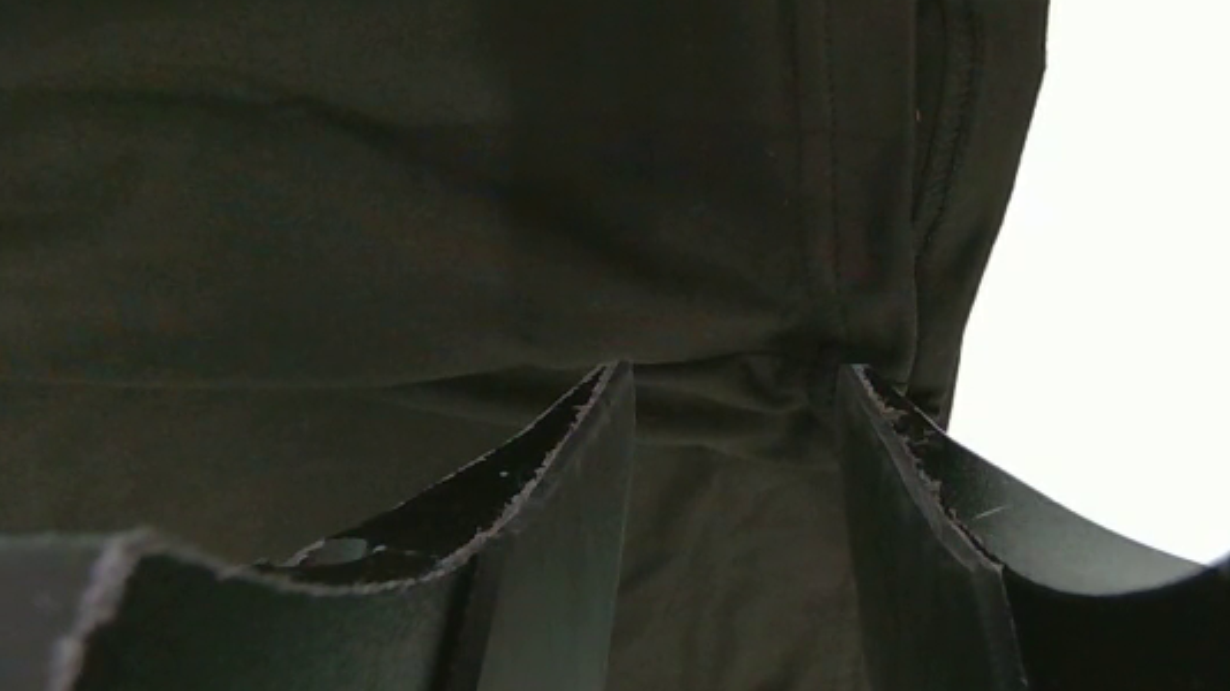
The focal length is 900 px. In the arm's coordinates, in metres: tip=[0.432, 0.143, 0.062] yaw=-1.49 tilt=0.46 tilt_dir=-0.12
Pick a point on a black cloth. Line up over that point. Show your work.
Black cloth: at (457, 63)
Where the gripper would land: (719, 294)
Gap right in the picture: about -0.045 m
Gap up in the picture: about 0.046 m
Picture right, in the arm's axes = (cos(yaw), sin(yaw)) = (cos(-1.49), sin(-1.49)) = (0.081, -0.997)
Picture up, in the arm's axes = (-sin(yaw), cos(yaw)) = (0.997, 0.081)
Move = gap right * picture right + gap up * picture up = -0.045 * (0.081, -0.997) + 0.046 * (0.997, 0.081) = (0.042, 0.049) m
Target = tip + move = (0.432, 0.143) + (0.042, 0.049) = (0.474, 0.192) m
Distance to move = sqrt(0.042^2 + 0.049^2) = 0.065 m
Lined up to begin with (within 0.02 m)? 0.065 >= 0.02, so no
